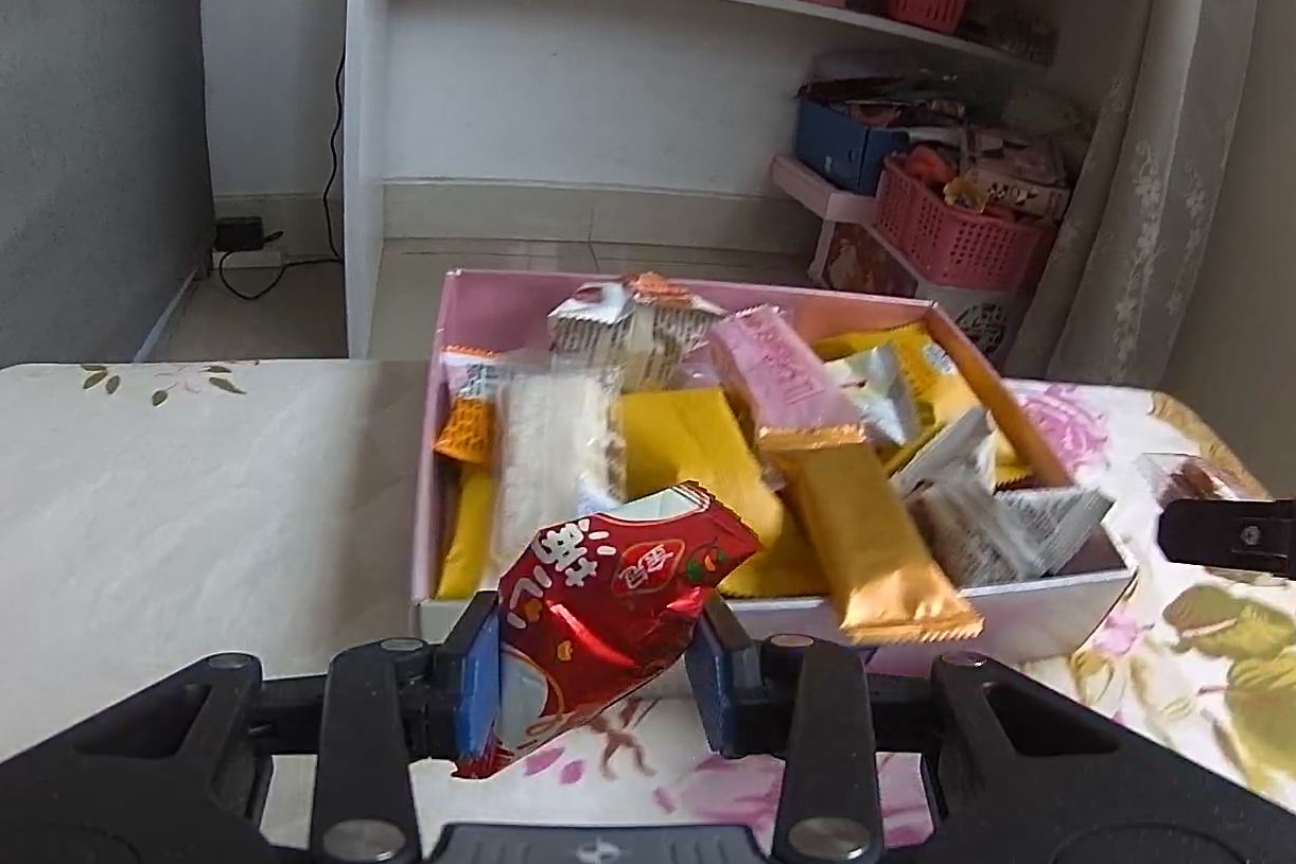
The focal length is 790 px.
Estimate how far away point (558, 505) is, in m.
0.237
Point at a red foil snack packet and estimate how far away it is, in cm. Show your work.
Location: (603, 597)
Edge pixels: (532, 542), (630, 692)
Size in pixels = √((630 − 532)² + (692 − 542)²) = 179 px
Physical size ≈ 3.2 cm
Distance from the camera = focal length × physical size ÷ size in pixels = 790 × 3.2 ÷ 179 = 14.1 cm
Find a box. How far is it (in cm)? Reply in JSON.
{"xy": [497, 311], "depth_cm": 36.6}
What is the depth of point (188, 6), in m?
0.770
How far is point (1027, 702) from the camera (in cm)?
8.0
